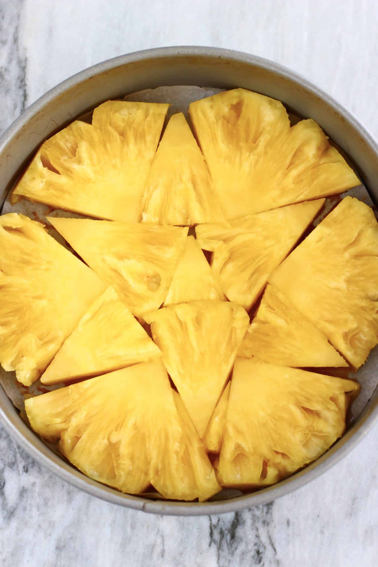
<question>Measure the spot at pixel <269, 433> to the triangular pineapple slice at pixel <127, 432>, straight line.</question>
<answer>Approximately 7.1 cm</answer>
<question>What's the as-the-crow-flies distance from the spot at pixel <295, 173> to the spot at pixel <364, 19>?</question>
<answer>Approximately 11.5 cm</answer>
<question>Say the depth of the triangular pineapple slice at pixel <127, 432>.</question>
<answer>Approximately 34.7 cm</answer>
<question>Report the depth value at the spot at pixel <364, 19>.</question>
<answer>Approximately 40.1 cm</answer>
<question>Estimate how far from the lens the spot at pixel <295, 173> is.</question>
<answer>Approximately 35.8 cm</answer>
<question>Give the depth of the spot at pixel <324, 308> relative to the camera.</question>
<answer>Approximately 35.3 cm</answer>
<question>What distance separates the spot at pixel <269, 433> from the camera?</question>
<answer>Approximately 34.7 cm</answer>
